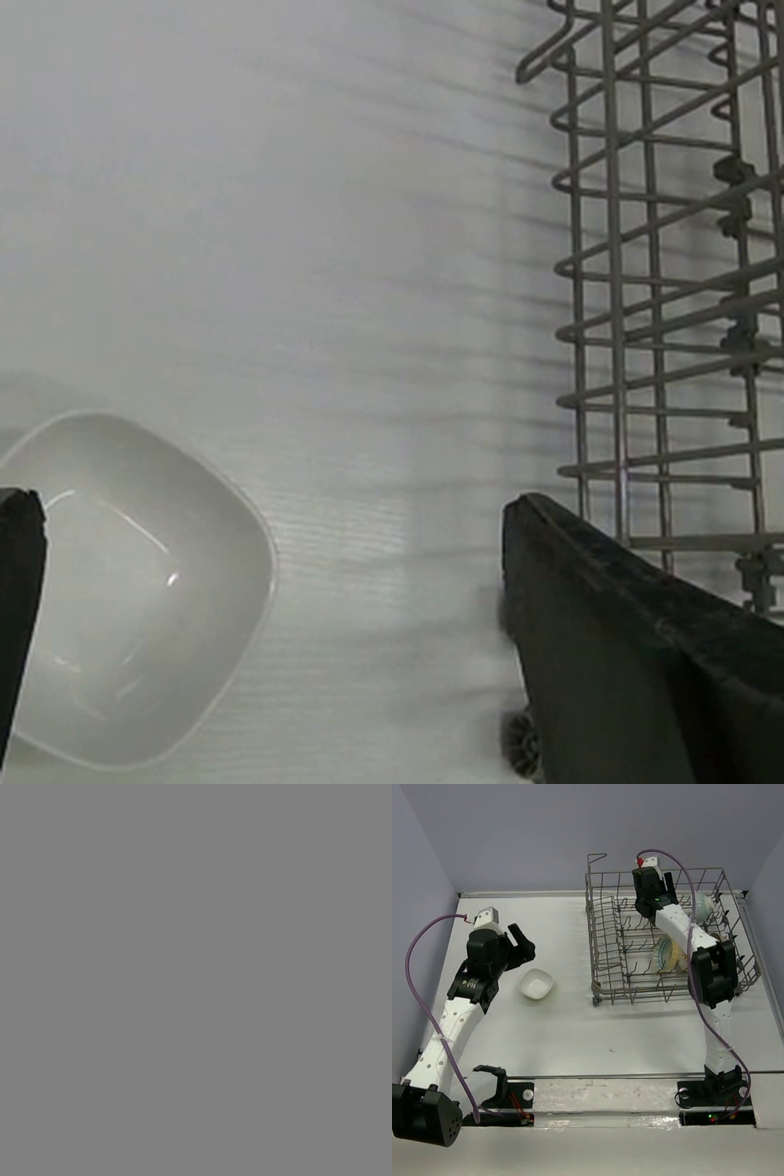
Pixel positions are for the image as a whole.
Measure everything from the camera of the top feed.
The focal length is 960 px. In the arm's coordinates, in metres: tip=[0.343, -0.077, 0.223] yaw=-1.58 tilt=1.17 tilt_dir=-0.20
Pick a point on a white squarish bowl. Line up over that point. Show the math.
White squarish bowl: pixel (123, 586)
Spot straight below the gripper: (53, 579)
Error right in the picture ~ 0.024 m
Error up in the picture ~ -0.003 m
Picture right, in the arm's axes = (cos(yaw), sin(yaw)) = (cos(-1.58), sin(-1.58)) = (-0.009, -1.000)
Picture up, in the arm's axes = (-sin(yaw), cos(yaw)) = (1.000, -0.009)
Move = error right * picture right + error up * picture up = 0.024 * (-0.009, -1.000) + (-0.003) * (1.000, -0.009) = (-0.003, -0.024) m
New position = tip + move = (0.343, -0.077) + (-0.003, -0.024) = (0.340, -0.101) m
Distance to move = sqrt((-0.003)**2 + (-0.024)**2) = 0.024 m
Lined up before moving (within 0.02 m)? 0.024 >= 0.02, so no
